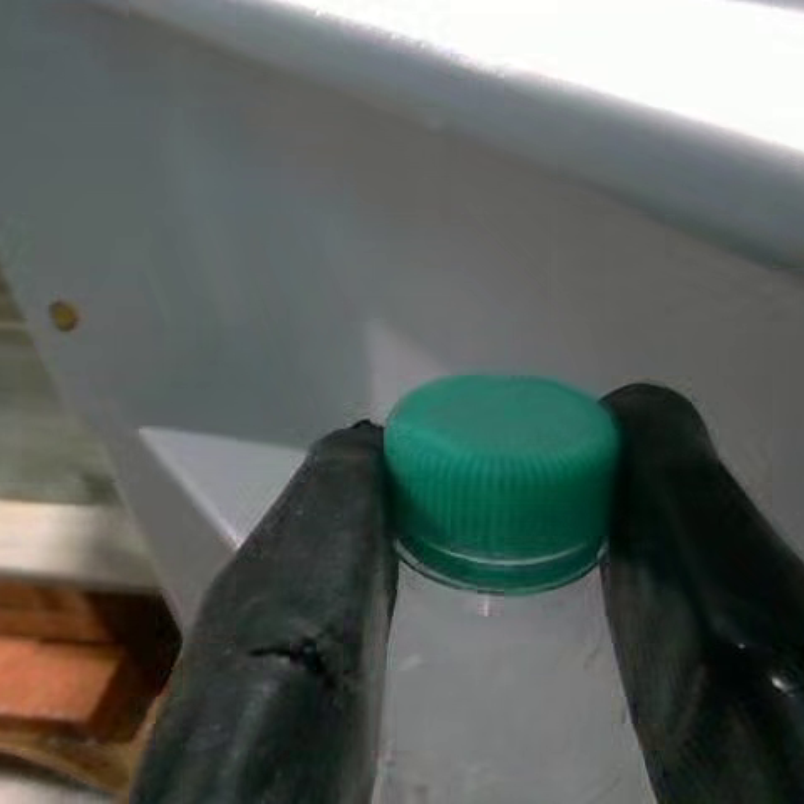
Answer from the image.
The actual distance between the bottle at 501,551 and the green cap at 501,459 is close to 1.1cm.
The estimated width of the green cap at 501,459 is 2.6cm.
